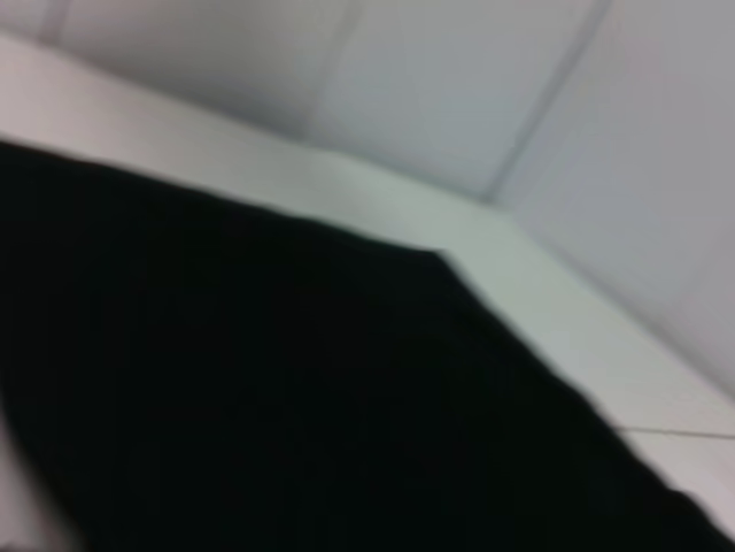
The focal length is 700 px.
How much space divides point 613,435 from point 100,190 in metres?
0.471

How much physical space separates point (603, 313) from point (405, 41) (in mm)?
494

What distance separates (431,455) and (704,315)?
2.364 ft

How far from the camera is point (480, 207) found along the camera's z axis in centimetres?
117.1

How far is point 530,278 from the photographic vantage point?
942mm

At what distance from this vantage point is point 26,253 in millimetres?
420

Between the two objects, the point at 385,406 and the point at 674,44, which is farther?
the point at 674,44

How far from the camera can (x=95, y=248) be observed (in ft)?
1.513

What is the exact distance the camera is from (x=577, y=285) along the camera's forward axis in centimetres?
103.0

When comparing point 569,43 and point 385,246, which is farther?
point 569,43

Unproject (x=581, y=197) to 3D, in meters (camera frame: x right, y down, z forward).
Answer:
(0.371, -0.139, 1.178)

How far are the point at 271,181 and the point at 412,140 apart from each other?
44.8 cm

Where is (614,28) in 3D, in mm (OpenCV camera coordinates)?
(418, -413, 1159)

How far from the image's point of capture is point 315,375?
1.525ft

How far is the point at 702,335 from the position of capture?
3.319 ft

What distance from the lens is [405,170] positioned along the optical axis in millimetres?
1143

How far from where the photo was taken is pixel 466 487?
1.446 feet

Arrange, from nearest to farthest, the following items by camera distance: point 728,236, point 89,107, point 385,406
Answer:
point 385,406
point 89,107
point 728,236

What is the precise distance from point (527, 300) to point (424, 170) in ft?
1.357

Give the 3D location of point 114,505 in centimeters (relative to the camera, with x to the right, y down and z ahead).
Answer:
(-10.2, 9.3, 29.3)

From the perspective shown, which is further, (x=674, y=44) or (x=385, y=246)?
(x=674, y=44)

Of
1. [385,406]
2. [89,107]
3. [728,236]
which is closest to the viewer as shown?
[385,406]

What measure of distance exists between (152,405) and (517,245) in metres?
0.794
